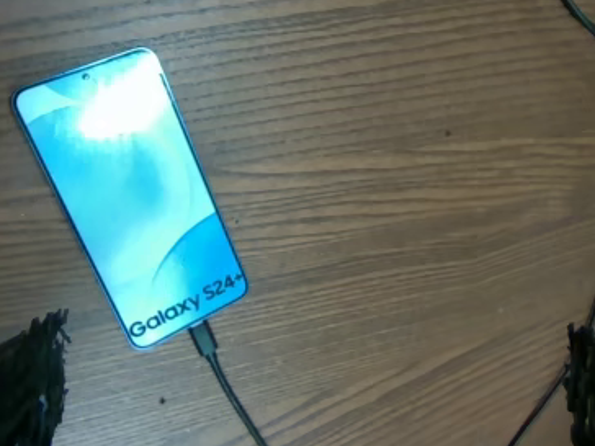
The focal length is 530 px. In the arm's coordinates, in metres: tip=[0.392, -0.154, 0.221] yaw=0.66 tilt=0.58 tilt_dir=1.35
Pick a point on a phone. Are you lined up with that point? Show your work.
Phone: pixel (103, 128)
Spot straight below the gripper: (137, 194)
Offset right in the picture ≈ -0.016 m
Offset up in the picture ≈ 0.036 m
Picture right, in the arm's axes = (cos(yaw), sin(yaw)) = (cos(0.66), sin(0.66)) = (0.790, 0.613)
Picture up, in the arm's axes = (-sin(yaw), cos(yaw)) = (-0.613, 0.790)
Move = offset right * picture right + offset up * picture up = -0.016 * (0.790, 0.613) + 0.036 * (-0.613, 0.790) = (-0.035, 0.019) m
Target = tip + move = (0.392, -0.154) + (-0.035, 0.019) = (0.357, -0.135) m
Length of the move = sqrt((-0.035)^2 + 0.019^2) = 0.040 m
Lined up (within 0.02 m)? 0.040 >= 0.02, so no
